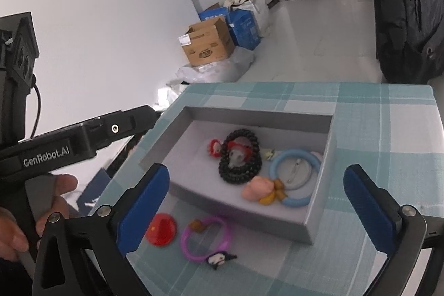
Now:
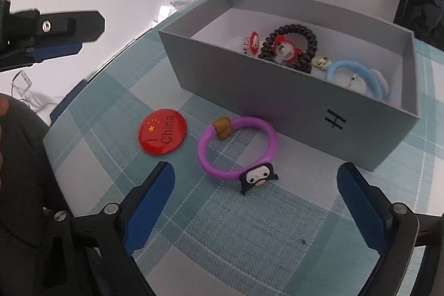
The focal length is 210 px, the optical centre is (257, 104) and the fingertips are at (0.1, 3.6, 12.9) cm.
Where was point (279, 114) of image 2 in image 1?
[232, 214]
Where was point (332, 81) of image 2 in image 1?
[271, 179]
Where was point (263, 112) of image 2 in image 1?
[222, 213]
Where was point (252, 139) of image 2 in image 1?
[219, 231]
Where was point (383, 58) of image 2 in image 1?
[316, 139]
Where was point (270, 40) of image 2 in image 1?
[224, 146]
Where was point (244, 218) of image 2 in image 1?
[217, 285]
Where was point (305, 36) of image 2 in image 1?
[249, 138]
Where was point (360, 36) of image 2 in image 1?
[292, 129]
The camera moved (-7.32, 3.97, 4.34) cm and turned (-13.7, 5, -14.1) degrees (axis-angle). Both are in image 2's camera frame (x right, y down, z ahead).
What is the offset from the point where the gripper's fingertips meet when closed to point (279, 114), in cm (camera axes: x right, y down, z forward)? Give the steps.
Match in image 1: (232, 214)
Lens distortion: too large to triangulate
Depth by eye: about 13.4 cm
Right of the camera = (x - centre x) * depth / focal length = (279 - 257) * 13.4 / 210 = 1.4 cm
Down from the camera = (y - centre y) * depth / focal length = (114 - 104) * 13.4 / 210 = 0.6 cm
From the fingertips = (right, down, depth) - fingertips = (1.4, 0.6, 13.4) - (0.1, 3.6, 12.9) = (1.3, -3.0, 0.5) cm
Between the fingers? no
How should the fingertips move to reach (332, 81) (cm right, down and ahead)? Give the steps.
Match in image 1: (271, 179)
Lens distortion: small
With the camera's turn undone = (271, 179) rotated by (13.7, -5, 14.1) degrees = (241, 125)
Shift in x = 241 - 332 = -91 px
Pixels from centre = 241 - 257 = -16 px
Depth = (focal length * move right - pixels from centre * move ahead) / shift = (210 * (-7.32) - (-16) * 4.34) / (-91) = (-1537.2 - (-69.44)) / (-91) = -1467.76 / (-91) = 16.1 cm
Right of the camera: about 6.1 cm
Down from the camera: about -1.9 cm
From the fingertips = (right, down, depth) - fingertips = (6.1, -1.9, 16.1) - (0.1, 3.6, 12.9) = (6.0, -5.5, 3.2) cm
Between the fingers? no
